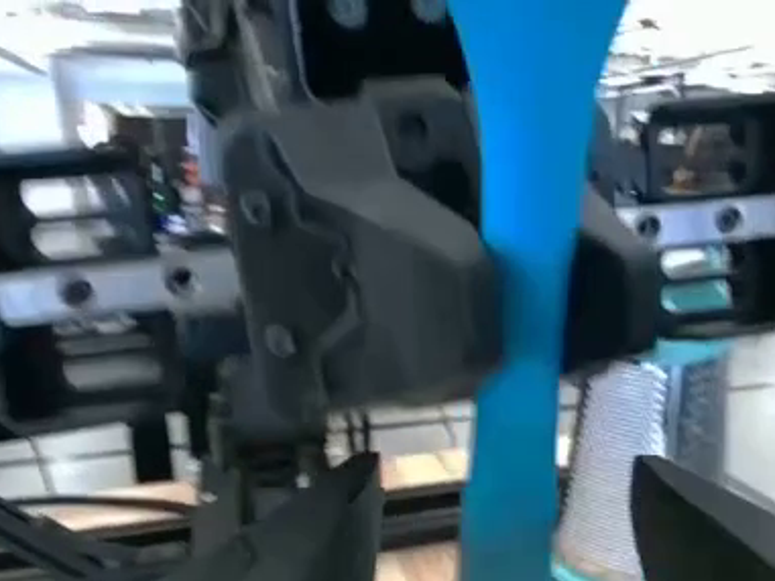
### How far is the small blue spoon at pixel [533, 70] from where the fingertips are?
6.2 cm, roughly.

